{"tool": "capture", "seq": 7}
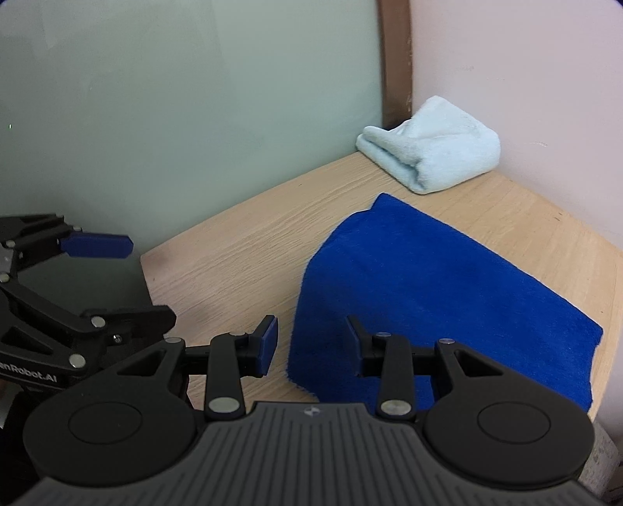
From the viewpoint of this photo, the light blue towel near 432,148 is 28.3 centimetres away.
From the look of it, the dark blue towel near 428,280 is 21.3 centimetres from the camera.
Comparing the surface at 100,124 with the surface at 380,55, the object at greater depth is the surface at 380,55.
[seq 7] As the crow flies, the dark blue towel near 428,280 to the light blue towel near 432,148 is 15.8 centimetres.
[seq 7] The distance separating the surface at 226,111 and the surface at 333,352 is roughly 25.1 centimetres.
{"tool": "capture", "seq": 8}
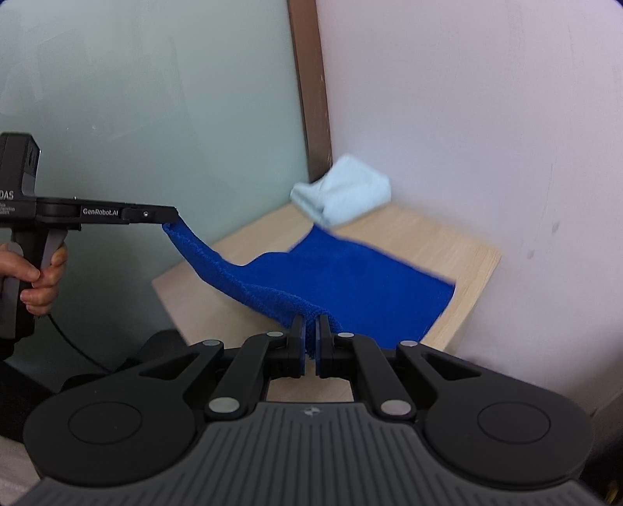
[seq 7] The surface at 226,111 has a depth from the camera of 27.0 centimetres.
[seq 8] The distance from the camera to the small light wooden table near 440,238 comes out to 44.8 centimetres.
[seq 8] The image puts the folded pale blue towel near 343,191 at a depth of 49.9 centimetres.
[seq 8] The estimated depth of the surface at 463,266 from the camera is 38.7 centimetres.
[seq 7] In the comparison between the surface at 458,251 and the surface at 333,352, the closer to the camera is the surface at 333,352.
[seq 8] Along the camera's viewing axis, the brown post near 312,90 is 51.9 centimetres out.
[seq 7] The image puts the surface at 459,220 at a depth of 27.0 centimetres.
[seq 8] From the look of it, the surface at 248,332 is 34.3 centimetres from the camera.
